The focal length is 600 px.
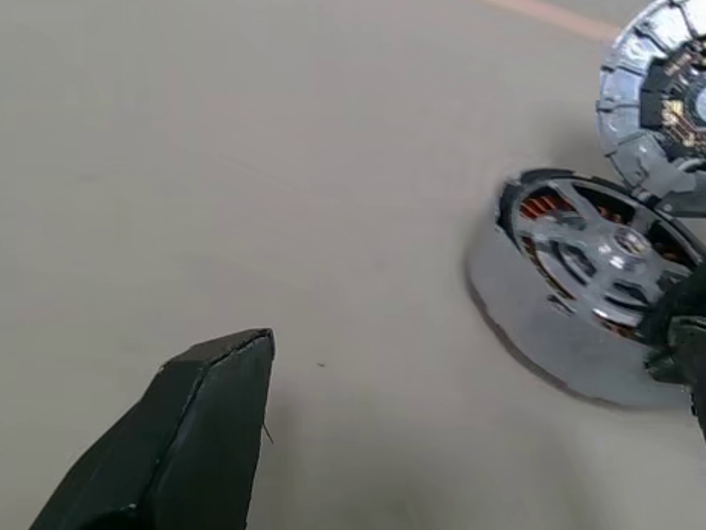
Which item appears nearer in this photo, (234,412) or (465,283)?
(234,412)

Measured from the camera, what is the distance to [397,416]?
155 mm

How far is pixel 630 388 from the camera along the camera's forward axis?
0.575 feet

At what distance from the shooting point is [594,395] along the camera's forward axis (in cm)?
18.0

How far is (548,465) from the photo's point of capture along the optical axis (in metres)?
0.160

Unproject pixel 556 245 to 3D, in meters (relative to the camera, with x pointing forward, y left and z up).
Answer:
(0.187, -0.065, 0.006)

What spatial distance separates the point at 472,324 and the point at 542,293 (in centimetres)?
2.8

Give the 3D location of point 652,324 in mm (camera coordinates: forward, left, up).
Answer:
(166, -86, -17)

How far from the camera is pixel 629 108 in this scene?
0.213 m

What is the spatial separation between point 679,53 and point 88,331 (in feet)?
0.671

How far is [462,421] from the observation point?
16.1 cm

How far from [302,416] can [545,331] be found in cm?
7.6

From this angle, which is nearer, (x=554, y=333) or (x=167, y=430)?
(x=167, y=430)

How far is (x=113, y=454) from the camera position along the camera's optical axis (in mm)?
67

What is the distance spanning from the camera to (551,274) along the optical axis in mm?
175

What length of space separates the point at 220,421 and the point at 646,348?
0.133 meters

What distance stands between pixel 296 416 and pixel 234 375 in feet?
0.208

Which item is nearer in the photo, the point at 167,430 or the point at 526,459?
the point at 167,430

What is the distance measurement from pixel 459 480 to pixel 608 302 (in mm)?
71

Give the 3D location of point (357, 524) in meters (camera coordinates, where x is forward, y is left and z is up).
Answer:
(0.132, -0.001, -0.058)

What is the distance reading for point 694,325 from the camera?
9.8 cm
